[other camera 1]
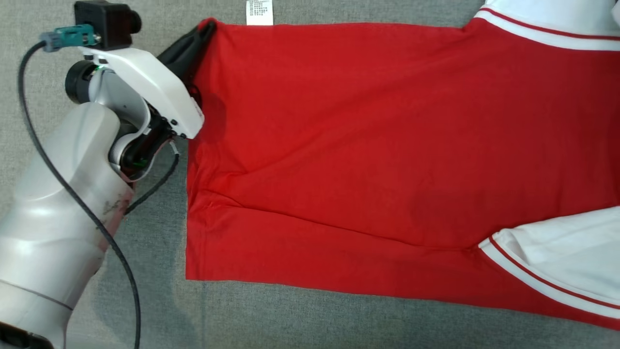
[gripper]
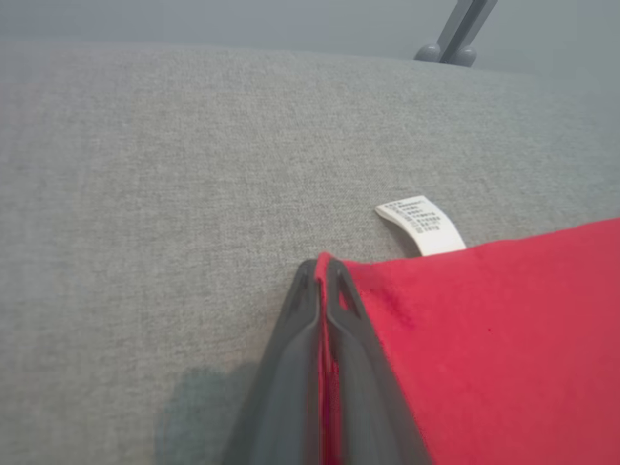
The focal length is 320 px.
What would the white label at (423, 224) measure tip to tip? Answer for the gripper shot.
~3 cm.

